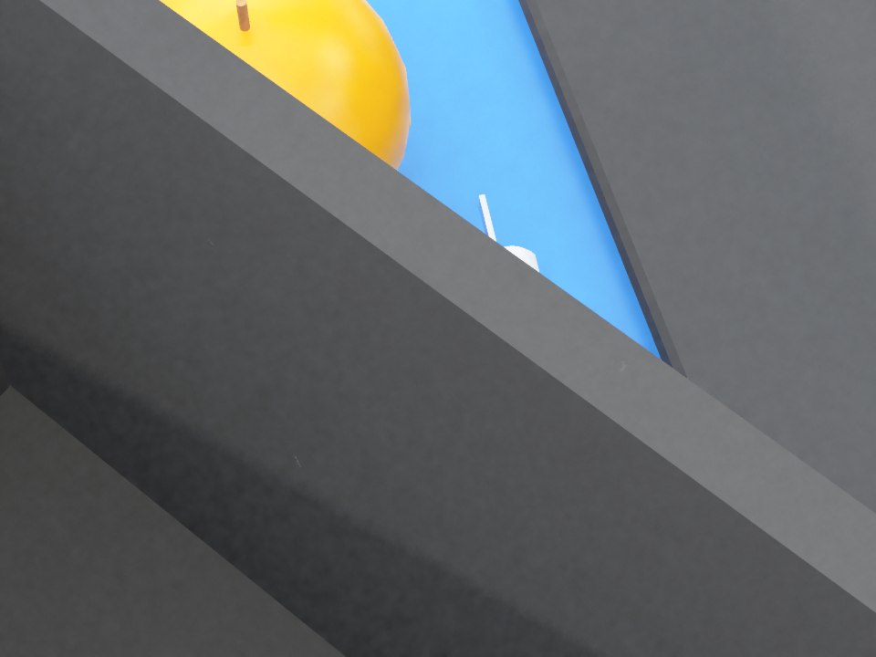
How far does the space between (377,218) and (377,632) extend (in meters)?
0.181

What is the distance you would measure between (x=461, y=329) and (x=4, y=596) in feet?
0.789

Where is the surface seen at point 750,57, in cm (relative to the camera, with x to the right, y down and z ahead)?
(8.3, -7.2, 61.5)

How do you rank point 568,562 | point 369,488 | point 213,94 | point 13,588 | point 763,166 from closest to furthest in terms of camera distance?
point 213,94
point 568,562
point 369,488
point 13,588
point 763,166

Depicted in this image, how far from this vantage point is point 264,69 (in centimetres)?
54.5

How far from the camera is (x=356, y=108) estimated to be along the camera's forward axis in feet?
1.813

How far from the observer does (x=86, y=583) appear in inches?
21.91

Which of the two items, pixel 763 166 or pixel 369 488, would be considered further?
pixel 763 166

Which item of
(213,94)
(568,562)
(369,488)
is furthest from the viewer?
(369,488)

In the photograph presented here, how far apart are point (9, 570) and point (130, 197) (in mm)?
175

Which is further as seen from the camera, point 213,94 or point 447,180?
point 447,180

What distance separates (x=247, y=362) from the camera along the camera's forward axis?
17.09 inches

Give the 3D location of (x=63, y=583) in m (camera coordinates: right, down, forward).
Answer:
(-0.090, 0.061, 0.557)

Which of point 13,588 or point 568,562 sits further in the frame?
point 13,588

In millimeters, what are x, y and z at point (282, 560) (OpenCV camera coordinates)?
(-35, 53, 523)

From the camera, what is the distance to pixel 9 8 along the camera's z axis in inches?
15.10

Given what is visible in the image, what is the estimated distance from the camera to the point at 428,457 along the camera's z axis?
0.403 meters

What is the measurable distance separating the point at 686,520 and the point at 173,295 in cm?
13.1

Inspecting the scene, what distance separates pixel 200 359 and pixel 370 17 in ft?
0.472

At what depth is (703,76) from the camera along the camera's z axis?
612 mm

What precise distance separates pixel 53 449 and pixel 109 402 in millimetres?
52

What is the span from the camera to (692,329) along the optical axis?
0.577 metres

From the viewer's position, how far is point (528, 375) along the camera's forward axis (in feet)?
1.131
